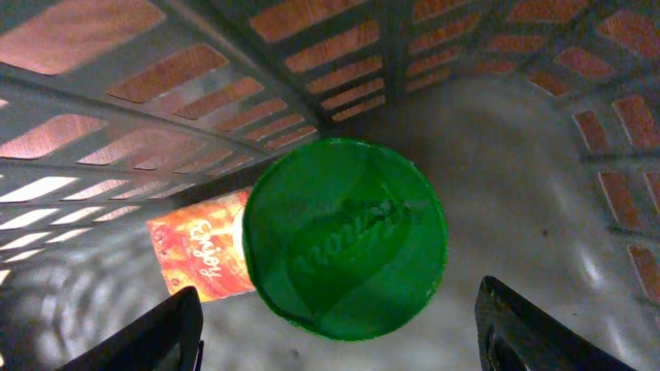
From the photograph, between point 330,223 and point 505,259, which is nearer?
point 330,223

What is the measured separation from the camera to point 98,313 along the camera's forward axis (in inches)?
8.67

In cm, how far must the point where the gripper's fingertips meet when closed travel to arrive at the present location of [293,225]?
2.7

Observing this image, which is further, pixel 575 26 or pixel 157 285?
pixel 157 285

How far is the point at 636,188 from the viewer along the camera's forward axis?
14.2 centimetres

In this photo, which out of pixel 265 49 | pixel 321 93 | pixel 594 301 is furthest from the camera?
pixel 594 301

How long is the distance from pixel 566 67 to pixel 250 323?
0.688 ft

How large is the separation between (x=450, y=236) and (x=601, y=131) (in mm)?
83

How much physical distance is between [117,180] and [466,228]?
0.553 feet

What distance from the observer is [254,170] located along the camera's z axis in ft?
0.614

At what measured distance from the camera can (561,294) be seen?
0.174m

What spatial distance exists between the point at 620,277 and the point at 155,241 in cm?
23.6

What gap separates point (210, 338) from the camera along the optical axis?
208 mm

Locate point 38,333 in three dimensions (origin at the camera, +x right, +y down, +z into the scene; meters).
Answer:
(-0.201, 0.101, 0.228)

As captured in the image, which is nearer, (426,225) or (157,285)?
(426,225)

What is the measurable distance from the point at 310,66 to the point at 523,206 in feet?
0.453

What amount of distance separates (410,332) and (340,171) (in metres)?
0.128

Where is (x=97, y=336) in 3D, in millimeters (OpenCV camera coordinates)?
(-156, 101, 222)

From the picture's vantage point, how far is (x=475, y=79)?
0.172 meters

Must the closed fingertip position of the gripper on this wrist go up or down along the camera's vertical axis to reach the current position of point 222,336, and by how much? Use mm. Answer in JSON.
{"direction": "down", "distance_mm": 60}

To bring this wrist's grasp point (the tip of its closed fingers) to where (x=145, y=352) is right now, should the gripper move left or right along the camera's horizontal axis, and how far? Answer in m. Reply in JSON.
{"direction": "left", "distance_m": 0.037}

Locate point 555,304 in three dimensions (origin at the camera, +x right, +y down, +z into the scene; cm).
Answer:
(11.9, 6.3, 17.5)

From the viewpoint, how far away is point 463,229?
18.0 centimetres

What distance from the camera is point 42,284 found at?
224 mm

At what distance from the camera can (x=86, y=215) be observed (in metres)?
0.169

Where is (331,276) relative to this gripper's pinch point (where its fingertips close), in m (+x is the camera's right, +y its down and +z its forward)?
(0.001, -0.005, 0.010)

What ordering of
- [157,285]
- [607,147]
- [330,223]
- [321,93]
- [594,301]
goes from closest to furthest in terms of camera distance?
[330,223]
[321,93]
[607,147]
[594,301]
[157,285]
